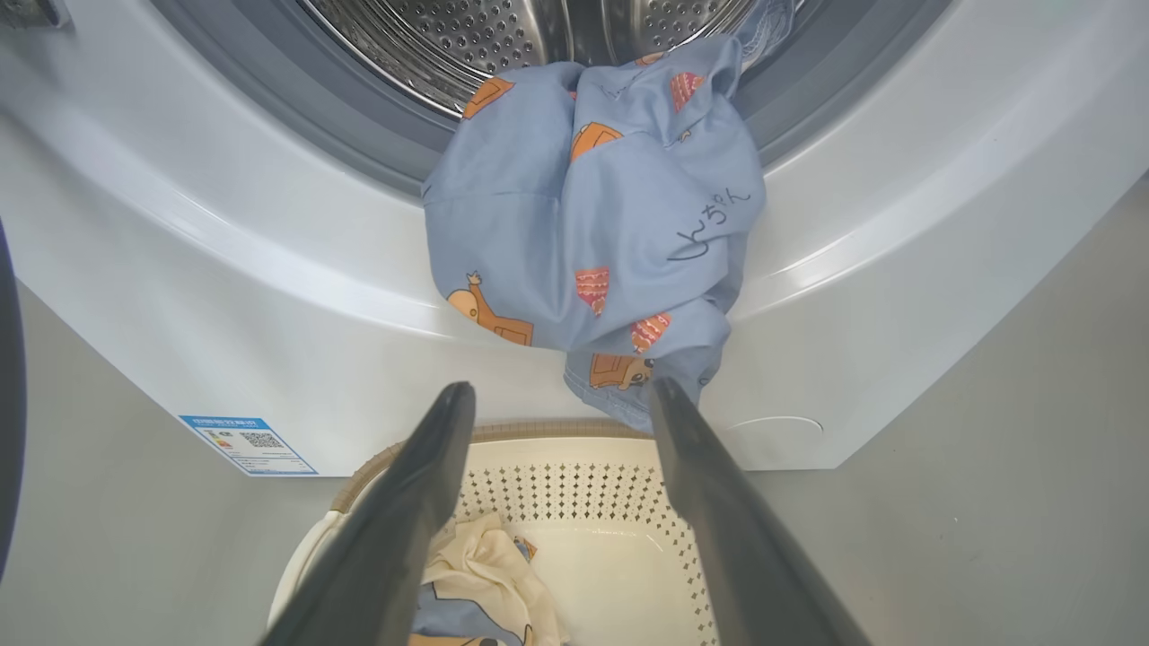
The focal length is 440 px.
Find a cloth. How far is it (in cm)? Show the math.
Position in the image: (596, 191)
Edge pixels: (433, 275), (754, 221)
Size in the image = √((754 - 433)² + (275 - 221)²) = 326 px
True size ≈ 13.8 cm
Distance = focal length × true size / size in the image = 440 × 13.8 / 326 = 18.6 cm
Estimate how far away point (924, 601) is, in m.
0.38
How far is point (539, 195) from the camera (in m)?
0.18
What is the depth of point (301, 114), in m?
0.19
